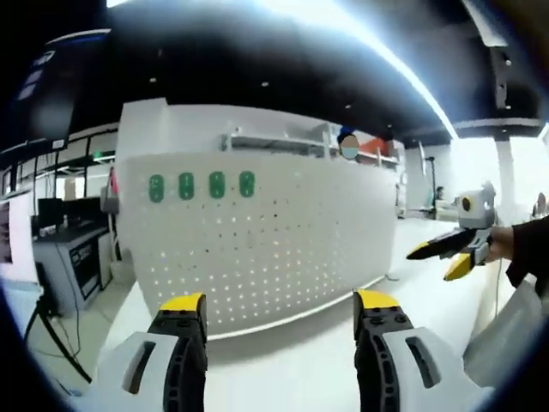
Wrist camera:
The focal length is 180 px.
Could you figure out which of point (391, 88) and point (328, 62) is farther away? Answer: point (391, 88)
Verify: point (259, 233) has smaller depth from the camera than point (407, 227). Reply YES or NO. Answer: YES
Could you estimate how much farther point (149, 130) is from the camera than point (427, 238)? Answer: about 1.1 m
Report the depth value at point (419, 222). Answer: about 1.4 m
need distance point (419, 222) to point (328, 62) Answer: about 2.2 m
